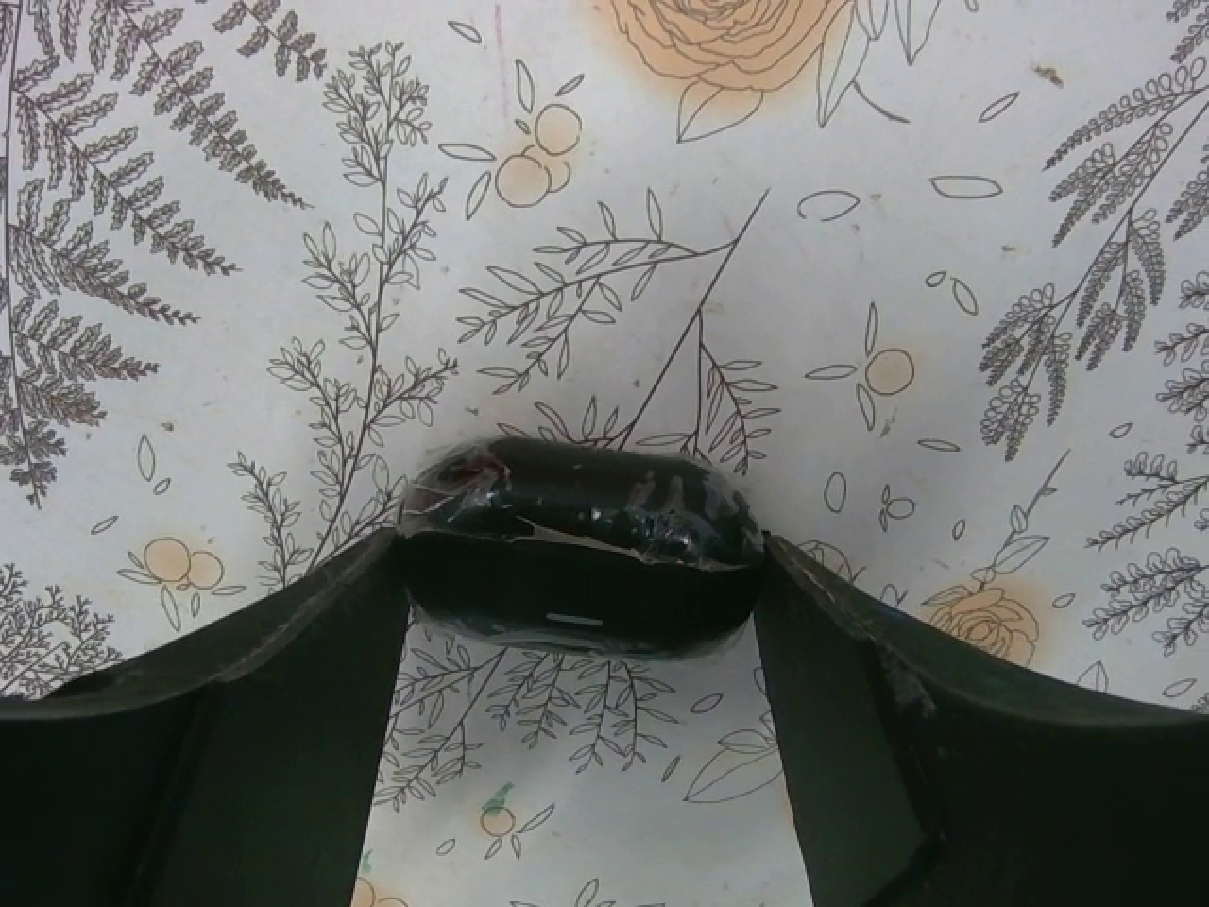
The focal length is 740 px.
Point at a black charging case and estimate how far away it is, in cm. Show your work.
Position in the image: (543, 543)
Edge pixels: (397, 527), (761, 570)
Size in pixels = sqrt((761 - 397)**2 + (570 - 527)**2) = 367 px
Physical size ~ 6.4 cm
Distance from the camera = focal length * physical size / size in pixels = 740 * 6.4 / 367 = 12.9 cm
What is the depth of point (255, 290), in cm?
13.6
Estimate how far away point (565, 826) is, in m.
0.173
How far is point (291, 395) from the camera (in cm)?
14.2
